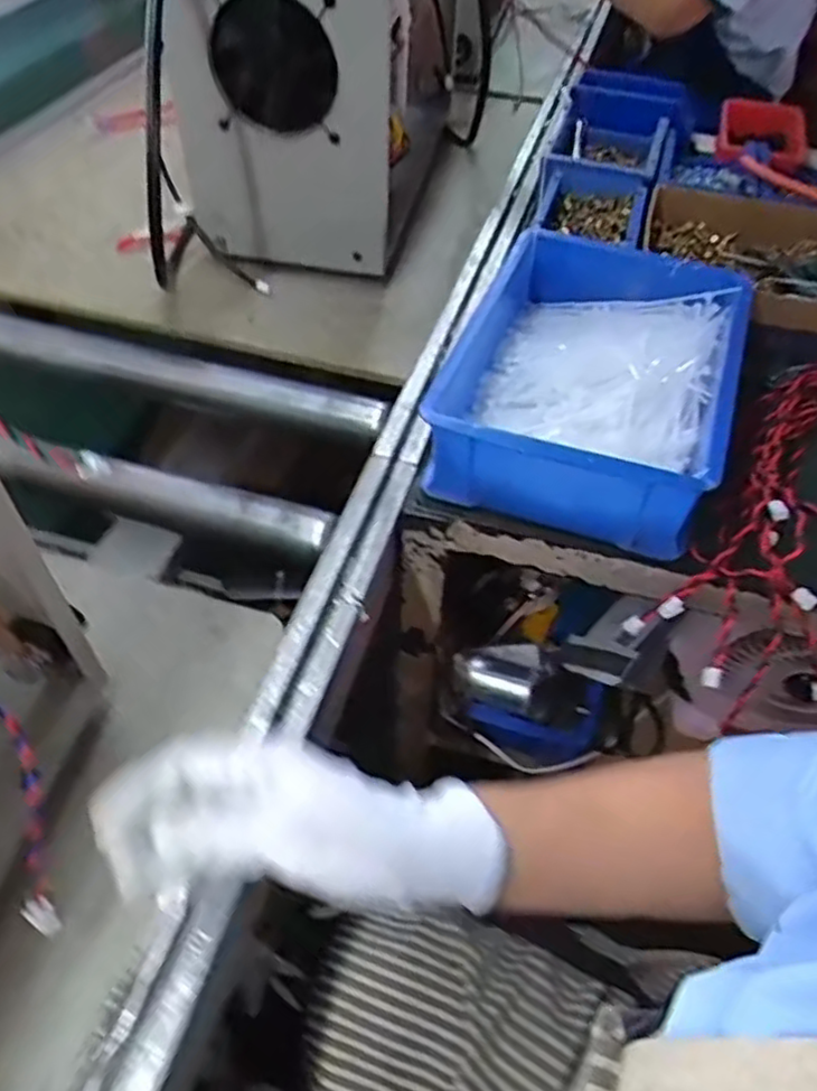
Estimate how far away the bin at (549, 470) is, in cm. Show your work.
Opposite edges: (431, 384), (727, 457)
Real size ~ 25.2 cm
Size in pixels = sqrt((727 - 431)**2 + (457 - 384)**2) = 305 px
Focal length ~ 760 px
Distance = focal length * real size / size in pixels = 760 * 25.2 / 305 = 62.8 cm
